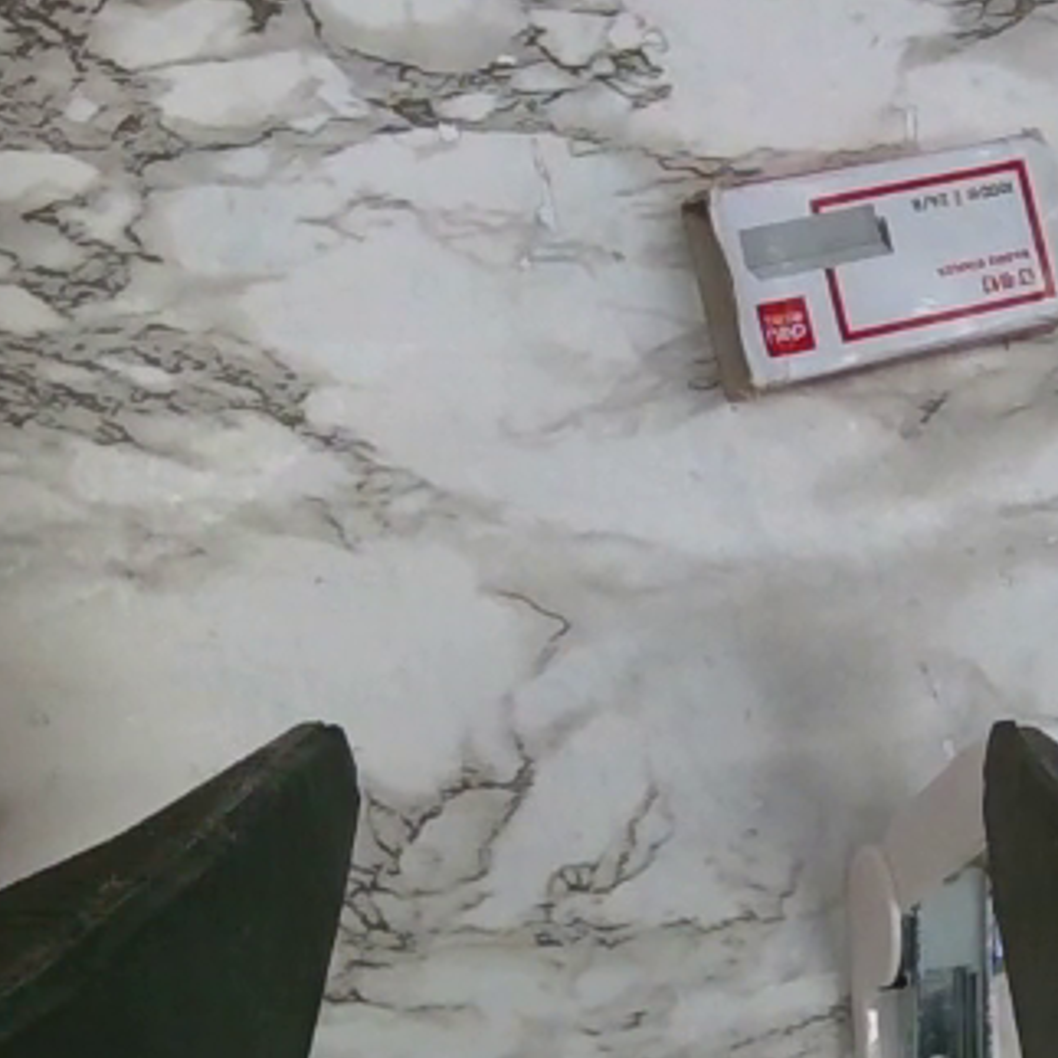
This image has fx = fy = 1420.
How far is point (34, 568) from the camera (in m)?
0.246
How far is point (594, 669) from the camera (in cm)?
26.6
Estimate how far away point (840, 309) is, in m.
0.261
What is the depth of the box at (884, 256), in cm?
26.4
